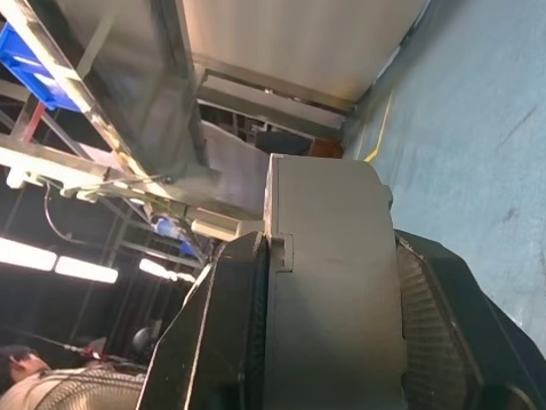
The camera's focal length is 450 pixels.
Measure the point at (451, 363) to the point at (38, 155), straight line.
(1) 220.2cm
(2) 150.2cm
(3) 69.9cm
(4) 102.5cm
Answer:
4
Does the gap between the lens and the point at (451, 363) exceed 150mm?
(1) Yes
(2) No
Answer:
2
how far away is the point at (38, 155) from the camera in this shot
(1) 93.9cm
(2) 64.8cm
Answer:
1
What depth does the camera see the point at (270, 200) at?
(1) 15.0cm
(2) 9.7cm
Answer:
2
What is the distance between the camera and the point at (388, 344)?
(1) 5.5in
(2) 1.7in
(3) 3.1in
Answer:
3
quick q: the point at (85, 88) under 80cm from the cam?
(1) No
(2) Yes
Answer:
2
